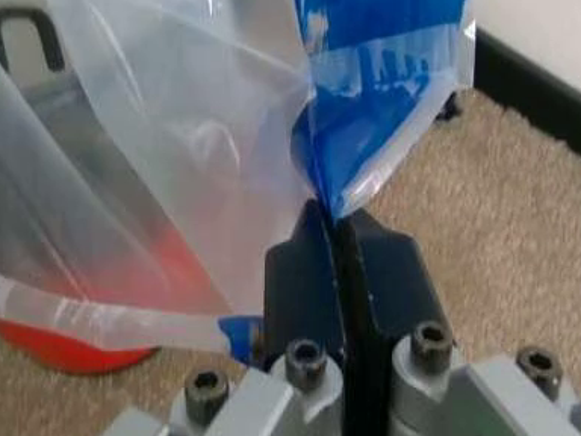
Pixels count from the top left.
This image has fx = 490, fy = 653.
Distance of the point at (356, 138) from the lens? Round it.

Somewhere near 13 centimeters.

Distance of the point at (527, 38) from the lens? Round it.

Somewhere near 49 centimeters.

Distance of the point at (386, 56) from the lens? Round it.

Somewhere near 13 centimeters.

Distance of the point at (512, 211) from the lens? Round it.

Somewhere near 50 centimeters.

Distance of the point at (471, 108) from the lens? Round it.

Somewhere near 53 centimeters.

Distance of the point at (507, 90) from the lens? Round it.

Somewhere near 53 centimeters.

